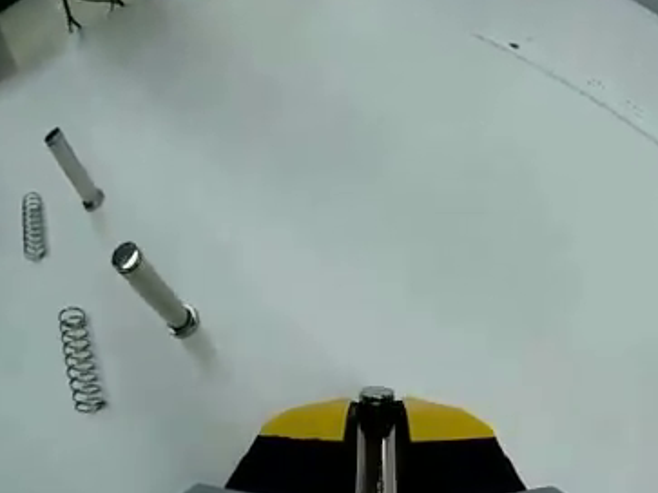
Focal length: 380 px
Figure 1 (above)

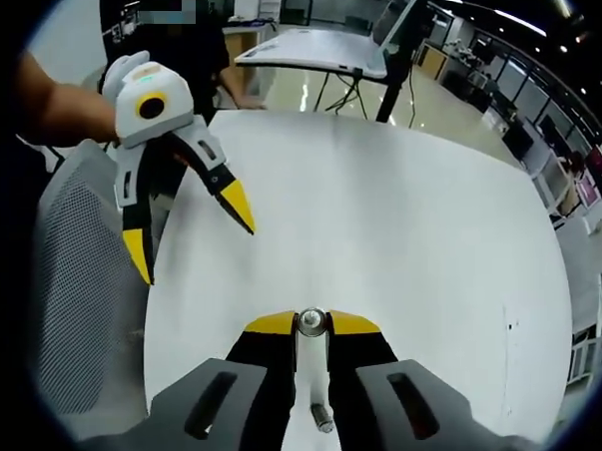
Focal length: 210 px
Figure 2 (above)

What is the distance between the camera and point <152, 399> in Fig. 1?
0.149 m
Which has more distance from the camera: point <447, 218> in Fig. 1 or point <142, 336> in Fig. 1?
Point <447, 218> in Fig. 1
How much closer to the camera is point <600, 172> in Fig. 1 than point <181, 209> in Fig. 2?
0.062 m
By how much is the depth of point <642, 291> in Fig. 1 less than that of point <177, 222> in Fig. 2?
0.102 m
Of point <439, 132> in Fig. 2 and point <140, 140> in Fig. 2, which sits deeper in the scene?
Point <439, 132> in Fig. 2
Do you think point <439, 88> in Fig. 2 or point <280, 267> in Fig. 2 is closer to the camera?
Point <280, 267> in Fig. 2
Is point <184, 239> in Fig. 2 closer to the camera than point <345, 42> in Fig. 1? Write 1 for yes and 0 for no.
1
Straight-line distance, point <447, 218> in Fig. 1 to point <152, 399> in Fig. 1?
0.170 m
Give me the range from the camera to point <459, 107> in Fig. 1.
0.252 m
